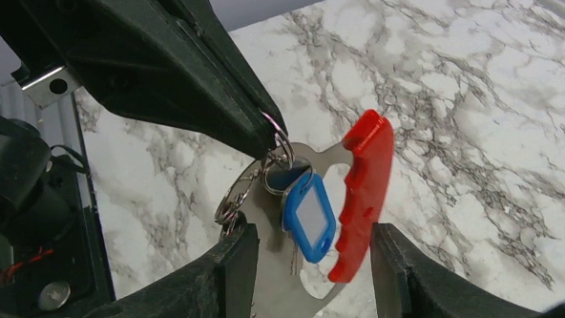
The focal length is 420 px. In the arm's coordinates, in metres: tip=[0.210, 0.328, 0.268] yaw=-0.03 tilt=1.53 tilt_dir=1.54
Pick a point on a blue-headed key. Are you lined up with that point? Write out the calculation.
Blue-headed key: at (308, 216)
Where the gripper would land if lowered straight down: (316, 242)
Offset right in the image ≈ -0.002 m
Offset up in the image ≈ 0.006 m
Image right, in the arm's axes = (cos(yaw), sin(yaw)) = (cos(-0.03), sin(-0.03)) = (1.000, -0.030)
Image up, in the arm's axes = (-sin(yaw), cos(yaw)) = (0.030, 1.000)
Move = offset right · image right + offset up · image up = -0.002 · (1.000, -0.030) + 0.006 · (0.030, 1.000) = (-0.002, 0.006) m
Goal = tip + move = (0.210, 0.328) + (-0.002, 0.006) = (0.208, 0.334) m
Length of the move = √((-0.002)² + 0.006²) = 0.006 m
Lined up (within 0.02 m)? 0.006 < 0.02, so yes
